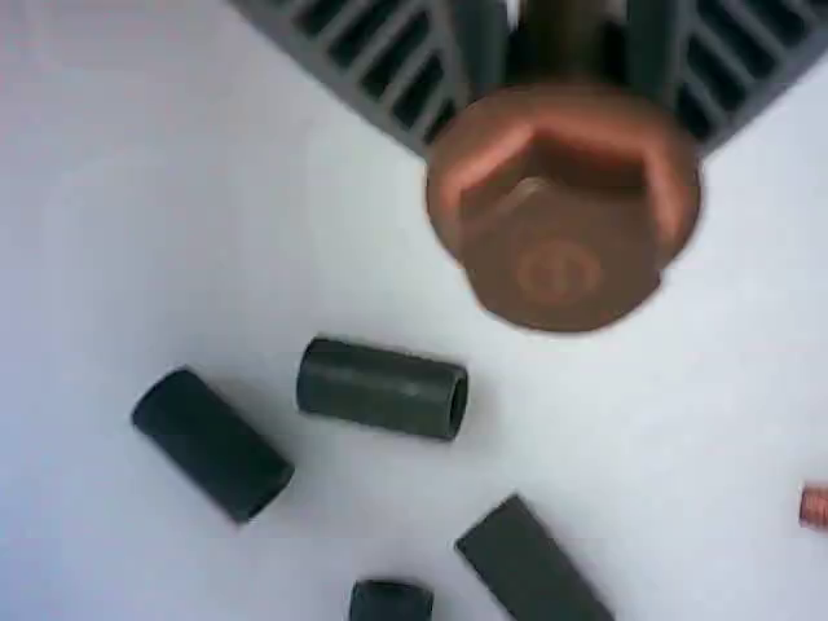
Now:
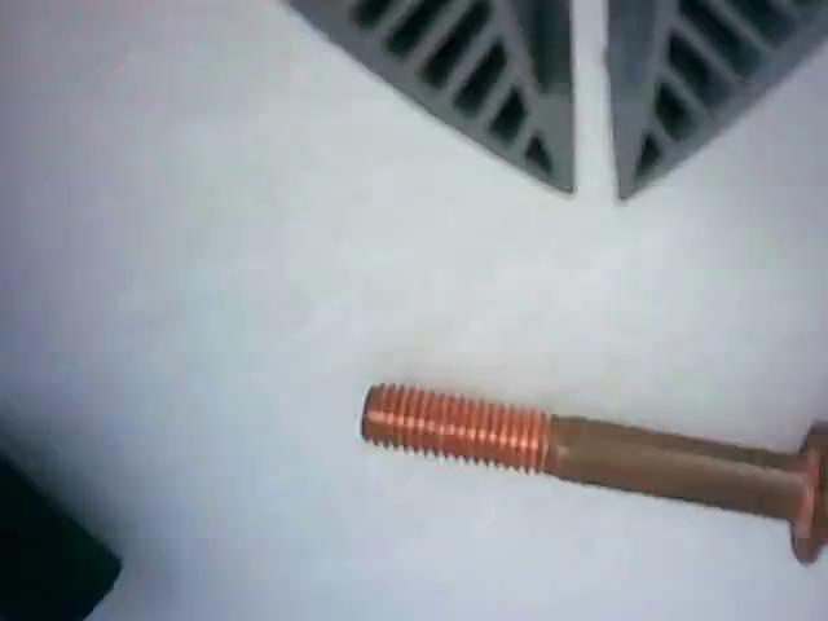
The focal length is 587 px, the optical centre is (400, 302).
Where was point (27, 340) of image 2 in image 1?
out of view
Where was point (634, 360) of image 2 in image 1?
[413, 275]
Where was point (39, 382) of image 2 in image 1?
out of view
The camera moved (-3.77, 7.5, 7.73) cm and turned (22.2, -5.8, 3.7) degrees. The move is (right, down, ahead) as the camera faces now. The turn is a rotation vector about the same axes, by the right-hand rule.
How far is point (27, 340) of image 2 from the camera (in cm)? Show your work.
In image 1: out of view, so can't triangulate
Depth ≈ 18.6 cm
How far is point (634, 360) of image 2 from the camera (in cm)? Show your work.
In image 1: (413, 275)
Lens distortion: small
Without the rotation = (413, 275) rotated by (-22.2, 5.8, -3.7) degrees = (482, 508)
Parallax in x = 482 - 634 = -152 px
Pixels from centre = 482 - 400 = 82 px
Depth = (focal length × move right - pixels from centre × move ahead) / parallax = (587 × (-3.77) - 82 × 7.73) / (-152) = (-2212.99 - 633.86) / (-152) = -2846.85 / (-152) = 18.7 cm
